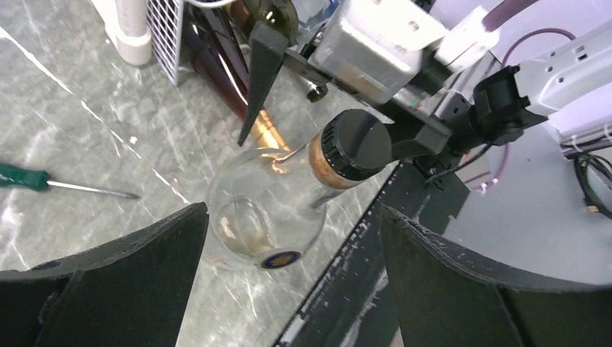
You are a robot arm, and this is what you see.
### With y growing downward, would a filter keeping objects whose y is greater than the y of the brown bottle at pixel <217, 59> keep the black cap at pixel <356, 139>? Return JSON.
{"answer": "yes"}

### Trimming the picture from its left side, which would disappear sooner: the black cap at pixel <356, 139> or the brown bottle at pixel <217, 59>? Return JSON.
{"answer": "the brown bottle"}

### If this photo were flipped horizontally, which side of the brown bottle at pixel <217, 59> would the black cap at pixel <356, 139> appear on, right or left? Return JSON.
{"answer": "left"}

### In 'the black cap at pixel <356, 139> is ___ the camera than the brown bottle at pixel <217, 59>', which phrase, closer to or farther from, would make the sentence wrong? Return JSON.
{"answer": "farther from"}

